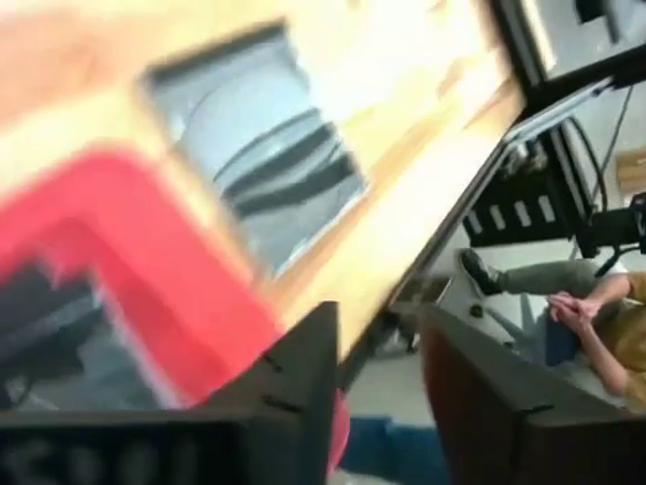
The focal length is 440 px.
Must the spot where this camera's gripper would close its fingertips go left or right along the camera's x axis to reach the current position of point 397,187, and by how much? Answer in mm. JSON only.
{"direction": "right", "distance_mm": 53}

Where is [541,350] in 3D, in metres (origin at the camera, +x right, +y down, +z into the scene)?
(0.907, 0.449, 1.756)

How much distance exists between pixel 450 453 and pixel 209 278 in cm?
16.3

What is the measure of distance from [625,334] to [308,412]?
73.67 inches

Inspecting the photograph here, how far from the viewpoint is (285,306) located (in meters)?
0.297

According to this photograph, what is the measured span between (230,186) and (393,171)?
170 millimetres

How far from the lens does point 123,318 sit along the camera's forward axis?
22.2cm

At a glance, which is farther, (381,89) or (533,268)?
(533,268)

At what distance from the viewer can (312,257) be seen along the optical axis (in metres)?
0.318

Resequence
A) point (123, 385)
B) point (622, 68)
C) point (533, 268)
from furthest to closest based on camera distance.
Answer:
point (533, 268), point (622, 68), point (123, 385)

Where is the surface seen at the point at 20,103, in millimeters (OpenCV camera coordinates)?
(-142, -66, 210)

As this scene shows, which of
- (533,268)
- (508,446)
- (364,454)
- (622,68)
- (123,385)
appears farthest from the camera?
(533,268)

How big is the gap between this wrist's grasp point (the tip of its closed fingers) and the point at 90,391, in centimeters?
16.5

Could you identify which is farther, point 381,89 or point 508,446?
point 381,89

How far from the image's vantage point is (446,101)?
47.2 cm

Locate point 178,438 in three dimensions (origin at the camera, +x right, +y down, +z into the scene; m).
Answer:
(-0.011, 0.016, 0.035)

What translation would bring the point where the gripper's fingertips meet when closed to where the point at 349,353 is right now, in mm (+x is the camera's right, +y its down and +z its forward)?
(5, 64, 221)

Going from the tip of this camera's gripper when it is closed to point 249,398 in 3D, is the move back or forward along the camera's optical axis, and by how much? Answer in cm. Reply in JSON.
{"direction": "back", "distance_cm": 4.8}

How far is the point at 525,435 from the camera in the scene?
2.22 inches

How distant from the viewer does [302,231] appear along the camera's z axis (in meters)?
0.315

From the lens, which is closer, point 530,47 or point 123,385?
point 123,385

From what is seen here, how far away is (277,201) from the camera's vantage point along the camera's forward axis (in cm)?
30.3

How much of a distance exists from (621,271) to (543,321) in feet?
1.237

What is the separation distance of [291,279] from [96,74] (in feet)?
0.542

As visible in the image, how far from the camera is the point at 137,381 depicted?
0.221 meters

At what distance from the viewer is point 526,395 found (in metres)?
0.061

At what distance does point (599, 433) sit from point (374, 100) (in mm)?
376
